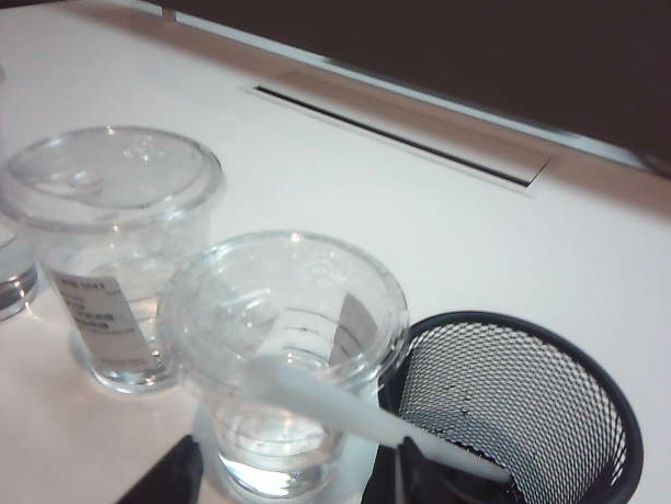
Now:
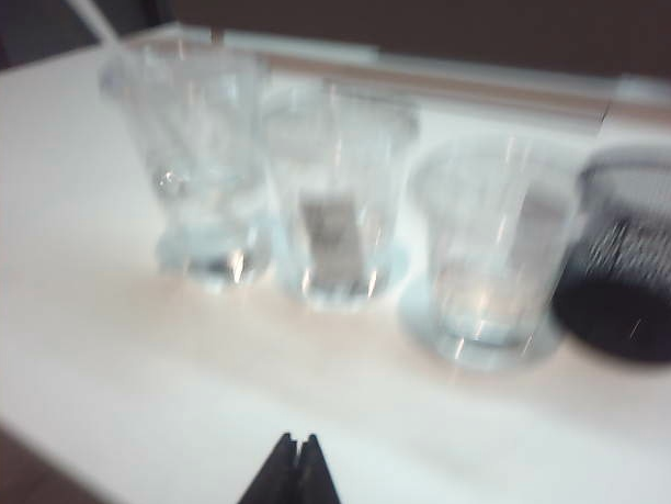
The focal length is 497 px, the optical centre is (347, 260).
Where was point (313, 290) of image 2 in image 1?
[96, 368]
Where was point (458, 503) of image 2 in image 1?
out of view
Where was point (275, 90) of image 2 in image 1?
[200, 87]
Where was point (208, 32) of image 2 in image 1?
[158, 7]
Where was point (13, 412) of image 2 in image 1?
out of view
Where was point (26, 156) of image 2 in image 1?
out of view
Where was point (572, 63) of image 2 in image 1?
[521, 108]
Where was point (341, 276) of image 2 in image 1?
[124, 364]
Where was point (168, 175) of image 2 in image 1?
out of view
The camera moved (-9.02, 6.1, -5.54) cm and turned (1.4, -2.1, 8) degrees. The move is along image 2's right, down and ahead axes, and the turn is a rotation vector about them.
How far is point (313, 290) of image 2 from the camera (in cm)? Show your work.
Match in image 1: (96, 368)
Lens distortion: small
Without the rotation = (96, 368) rotated by (-1.4, 2.1, -8) degrees = (135, 411)
Shift in x = 135 - 313 = -178 px
Pixels from centre = 135 - 347 = -212 px
Depth = (focal length * move right - pixels from centre * move ahead) / shift = (497 * (-9.02) - (-212) * (-5.54)) / (-178) = (-4482.94 - 1174.48) / (-178) = -5657.42 / (-178) = 31.8 cm
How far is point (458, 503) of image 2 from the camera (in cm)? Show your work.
Match in image 1: out of view, so can't triangulate
Estimated depth ≈ 22.0 cm
